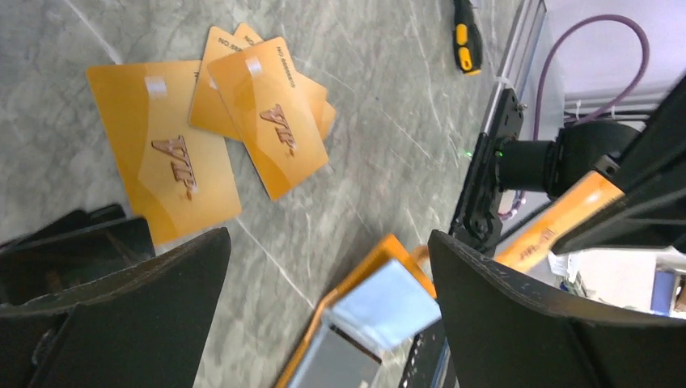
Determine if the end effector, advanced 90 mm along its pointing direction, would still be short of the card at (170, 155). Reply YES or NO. NO.
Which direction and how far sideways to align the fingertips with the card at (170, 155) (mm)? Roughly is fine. left: 80
